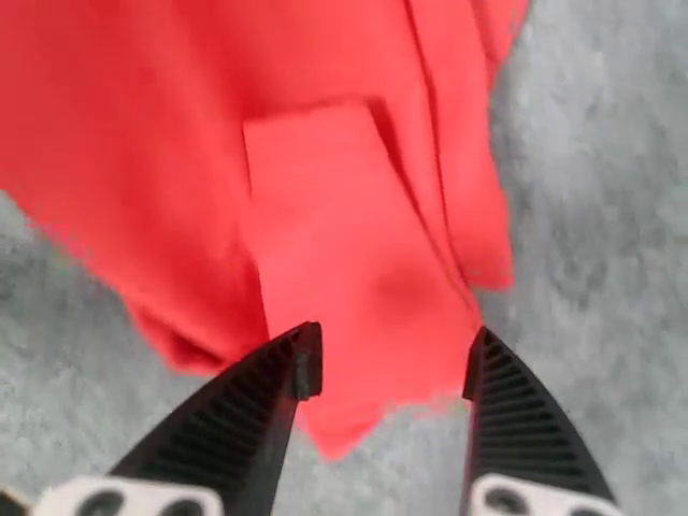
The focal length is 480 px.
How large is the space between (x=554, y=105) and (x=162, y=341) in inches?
6.85

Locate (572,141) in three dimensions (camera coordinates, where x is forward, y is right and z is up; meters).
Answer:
(0.172, 0.077, 0.041)

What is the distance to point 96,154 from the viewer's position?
0.541ft

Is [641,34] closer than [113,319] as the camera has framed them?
Yes

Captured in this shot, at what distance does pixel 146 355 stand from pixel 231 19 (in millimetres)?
137

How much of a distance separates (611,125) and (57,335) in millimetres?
230

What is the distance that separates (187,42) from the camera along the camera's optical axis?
157 mm

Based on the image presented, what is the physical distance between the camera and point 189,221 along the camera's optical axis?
0.18 m

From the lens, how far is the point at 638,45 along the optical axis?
16.0 centimetres

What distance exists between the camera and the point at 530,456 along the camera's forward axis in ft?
0.28

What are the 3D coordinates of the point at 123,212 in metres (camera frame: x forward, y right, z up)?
(0.173, -0.082, 0.016)

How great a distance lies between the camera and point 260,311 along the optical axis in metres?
0.20

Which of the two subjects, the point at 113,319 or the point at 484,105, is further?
the point at 113,319

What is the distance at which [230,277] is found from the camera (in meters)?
0.19

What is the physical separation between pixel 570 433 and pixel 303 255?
119 mm

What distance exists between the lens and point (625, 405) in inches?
8.50

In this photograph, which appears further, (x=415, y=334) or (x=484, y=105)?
(x=415, y=334)

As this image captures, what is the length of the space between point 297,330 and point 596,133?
125 mm

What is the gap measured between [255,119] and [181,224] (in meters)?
0.05

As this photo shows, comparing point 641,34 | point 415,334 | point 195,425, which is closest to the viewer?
point 195,425

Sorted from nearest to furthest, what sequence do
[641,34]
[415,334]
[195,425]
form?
[195,425] → [641,34] → [415,334]

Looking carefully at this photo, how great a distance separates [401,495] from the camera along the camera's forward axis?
0.24m

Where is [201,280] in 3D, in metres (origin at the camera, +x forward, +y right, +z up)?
(0.187, -0.059, -0.008)
